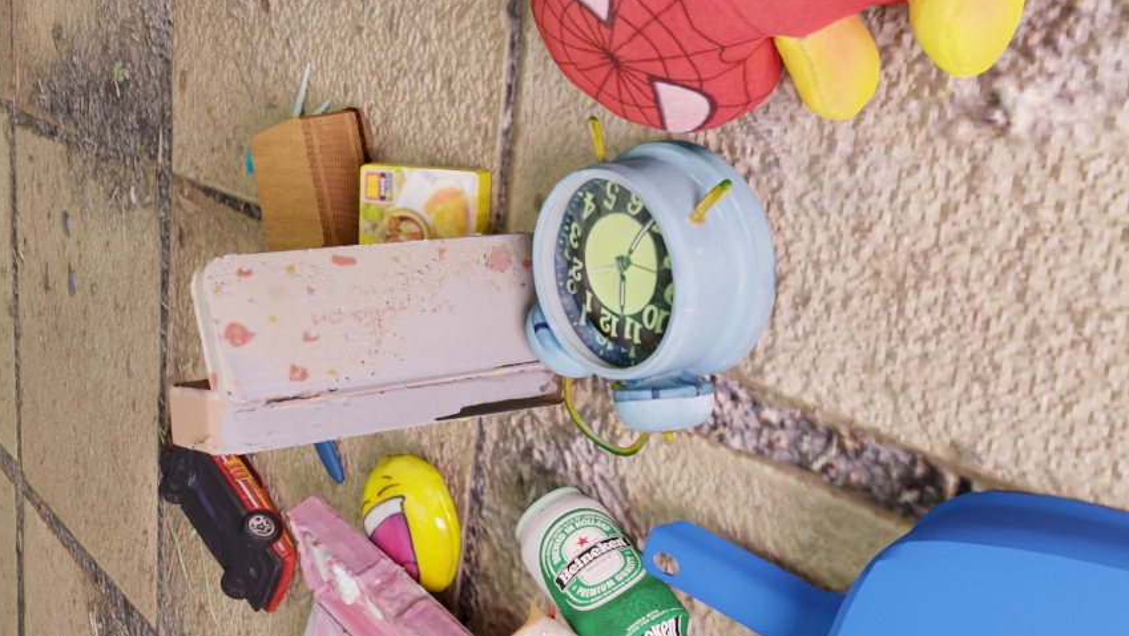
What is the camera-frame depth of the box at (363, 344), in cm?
64.5
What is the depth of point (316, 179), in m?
0.79
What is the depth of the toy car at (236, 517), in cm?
102.2
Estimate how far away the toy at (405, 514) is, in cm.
79.4
